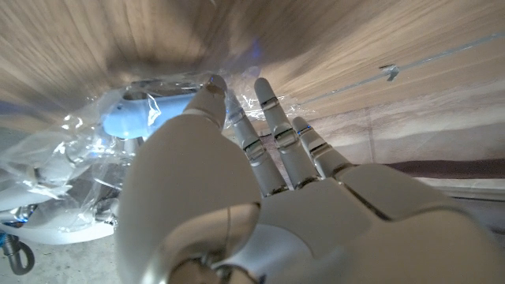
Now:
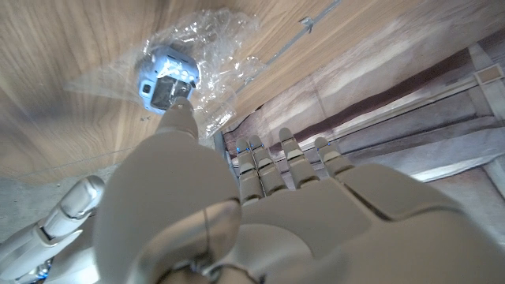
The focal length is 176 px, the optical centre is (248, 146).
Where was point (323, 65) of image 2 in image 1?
[388, 103]
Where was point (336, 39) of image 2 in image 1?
[418, 85]
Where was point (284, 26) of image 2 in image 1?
[358, 70]
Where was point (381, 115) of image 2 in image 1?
[452, 189]
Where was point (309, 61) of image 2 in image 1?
[373, 98]
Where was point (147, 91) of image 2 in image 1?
moved
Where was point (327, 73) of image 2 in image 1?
[391, 113]
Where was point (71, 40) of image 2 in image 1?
[100, 65]
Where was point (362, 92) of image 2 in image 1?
[433, 151]
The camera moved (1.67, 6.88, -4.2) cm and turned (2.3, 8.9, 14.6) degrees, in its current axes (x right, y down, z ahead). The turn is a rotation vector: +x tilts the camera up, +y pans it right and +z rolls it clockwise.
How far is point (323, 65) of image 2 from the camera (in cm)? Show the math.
In image 1: (388, 103)
Lens distortion: small, but non-square pixels can throw off triangulation
Depth by eye ~ 53.9 cm
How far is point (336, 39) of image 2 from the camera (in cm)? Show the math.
In image 1: (418, 85)
Lens distortion: small, but non-square pixels can throw off triangulation
Depth by eye ~ 39.1 cm
